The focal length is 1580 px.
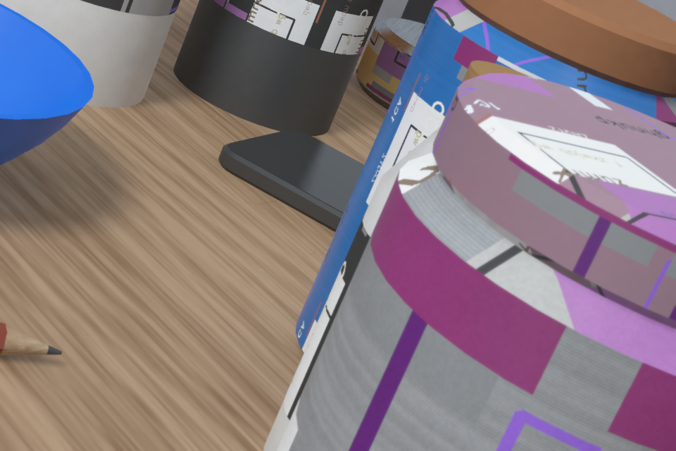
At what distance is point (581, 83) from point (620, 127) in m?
0.131

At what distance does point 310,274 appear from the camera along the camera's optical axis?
0.547m

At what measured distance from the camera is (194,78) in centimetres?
68.9

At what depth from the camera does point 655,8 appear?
10.462ft

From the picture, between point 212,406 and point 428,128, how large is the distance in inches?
3.80

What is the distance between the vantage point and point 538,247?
0.806ft

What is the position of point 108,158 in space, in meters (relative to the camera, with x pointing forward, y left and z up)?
(0.573, 0.083, 0.024)

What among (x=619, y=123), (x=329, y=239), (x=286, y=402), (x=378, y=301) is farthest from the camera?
(x=329, y=239)

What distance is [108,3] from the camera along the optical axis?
601 mm

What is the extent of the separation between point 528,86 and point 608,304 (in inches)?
2.43

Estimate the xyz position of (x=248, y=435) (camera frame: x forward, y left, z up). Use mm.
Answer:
(421, 24, -56)

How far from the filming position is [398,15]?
346.0 centimetres

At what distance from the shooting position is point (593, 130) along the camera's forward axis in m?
0.279

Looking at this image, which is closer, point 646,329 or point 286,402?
point 646,329

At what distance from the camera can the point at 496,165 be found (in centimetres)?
25.2

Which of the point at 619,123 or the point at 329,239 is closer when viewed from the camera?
the point at 619,123

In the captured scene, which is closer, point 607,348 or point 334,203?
point 607,348

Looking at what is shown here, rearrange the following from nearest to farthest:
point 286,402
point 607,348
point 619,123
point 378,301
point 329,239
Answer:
1. point 607,348
2. point 378,301
3. point 619,123
4. point 286,402
5. point 329,239

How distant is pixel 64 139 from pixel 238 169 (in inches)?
2.78

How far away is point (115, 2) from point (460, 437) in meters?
0.385

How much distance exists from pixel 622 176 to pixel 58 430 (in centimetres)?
18.3

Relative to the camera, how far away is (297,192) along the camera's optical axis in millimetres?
599

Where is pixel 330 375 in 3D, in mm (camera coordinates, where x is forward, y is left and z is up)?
(277, 1, -26)
